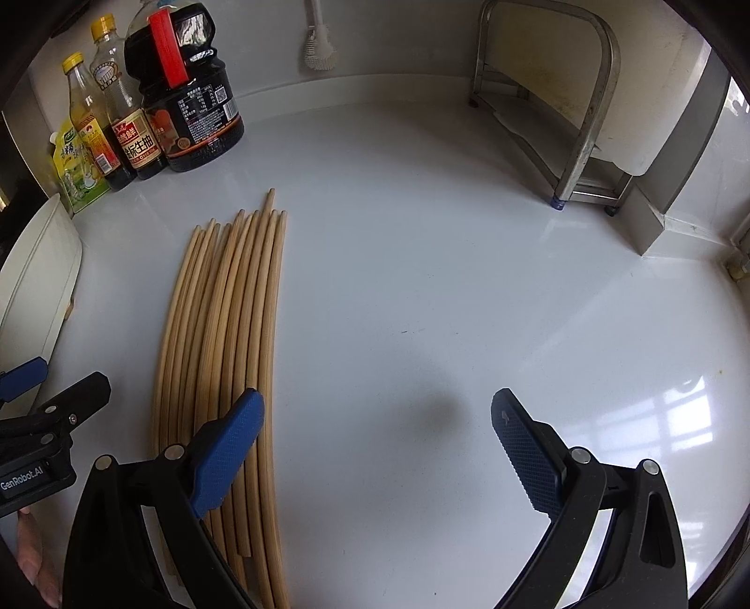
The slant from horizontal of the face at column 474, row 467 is 0°.
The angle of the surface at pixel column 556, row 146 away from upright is 89°.
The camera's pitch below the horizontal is 60°.
